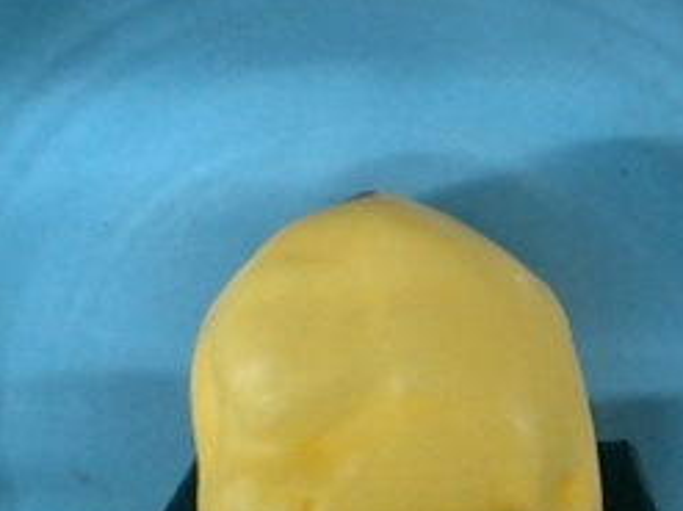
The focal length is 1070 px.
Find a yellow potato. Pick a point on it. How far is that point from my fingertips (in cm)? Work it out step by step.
Where the fingertips would meet: pixel (420, 498), depth ≈ 16.4 cm
Yellow potato: pixel (394, 429), depth ≈ 12.5 cm
Ahead = object depth − fingertip depth = 12.5 − 16.4 = -3.9 cm
Right of the fingertips ≈ 0.0 cm
Down from the fingertips ≈ -2.2 cm
Straight-line distance = √(ahead² + right² + down²) = √((-3.9)² + 0.0² + (-2.2)²) = 4.5 cm
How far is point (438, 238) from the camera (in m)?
0.14
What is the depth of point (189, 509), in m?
0.14
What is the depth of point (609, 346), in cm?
16.6
